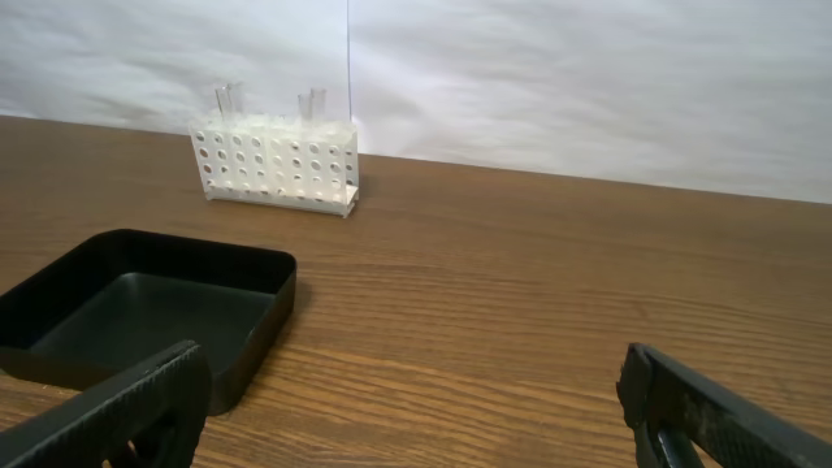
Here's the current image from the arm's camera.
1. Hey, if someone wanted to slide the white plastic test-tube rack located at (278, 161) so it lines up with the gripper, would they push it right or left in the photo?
right
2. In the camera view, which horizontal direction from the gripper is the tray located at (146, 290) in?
left
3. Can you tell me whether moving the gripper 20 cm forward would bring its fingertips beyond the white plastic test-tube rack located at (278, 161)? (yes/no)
no
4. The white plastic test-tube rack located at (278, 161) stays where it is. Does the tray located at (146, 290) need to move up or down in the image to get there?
up
